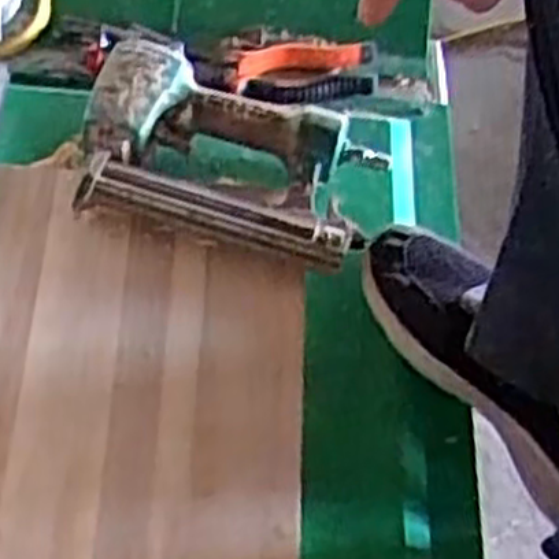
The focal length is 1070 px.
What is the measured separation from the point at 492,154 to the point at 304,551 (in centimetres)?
141.6

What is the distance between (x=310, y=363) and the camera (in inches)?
29.15

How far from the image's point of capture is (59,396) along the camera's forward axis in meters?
0.697

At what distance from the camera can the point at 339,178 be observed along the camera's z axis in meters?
0.843

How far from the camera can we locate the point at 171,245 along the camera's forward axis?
2.563 feet

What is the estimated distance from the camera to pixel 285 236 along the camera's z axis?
0.785 metres

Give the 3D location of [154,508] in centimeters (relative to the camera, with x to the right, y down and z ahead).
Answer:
(-7.8, 14.3, 66.4)

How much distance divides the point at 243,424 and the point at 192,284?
4.32 inches

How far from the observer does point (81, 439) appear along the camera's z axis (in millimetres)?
680

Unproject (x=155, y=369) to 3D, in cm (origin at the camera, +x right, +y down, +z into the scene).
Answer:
(-8.4, 6.1, 72.2)

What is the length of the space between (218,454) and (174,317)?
0.104 metres

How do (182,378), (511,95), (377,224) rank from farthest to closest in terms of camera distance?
(511,95) → (377,224) → (182,378)

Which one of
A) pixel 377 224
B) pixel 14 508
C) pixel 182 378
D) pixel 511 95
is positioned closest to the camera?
pixel 14 508

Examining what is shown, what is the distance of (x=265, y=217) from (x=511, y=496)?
900mm

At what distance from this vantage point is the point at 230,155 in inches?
33.47

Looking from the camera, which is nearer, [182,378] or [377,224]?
[182,378]

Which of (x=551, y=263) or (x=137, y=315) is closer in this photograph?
(x=551, y=263)

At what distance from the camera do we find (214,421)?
0.712 meters

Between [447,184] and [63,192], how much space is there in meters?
0.324

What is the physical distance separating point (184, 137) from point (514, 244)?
0.946 ft

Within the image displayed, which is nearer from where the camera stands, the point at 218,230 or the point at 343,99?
the point at 218,230

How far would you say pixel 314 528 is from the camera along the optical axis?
2.263 ft

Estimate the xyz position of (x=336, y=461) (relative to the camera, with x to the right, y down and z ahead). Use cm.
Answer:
(3.7, 12.0, 71.6)
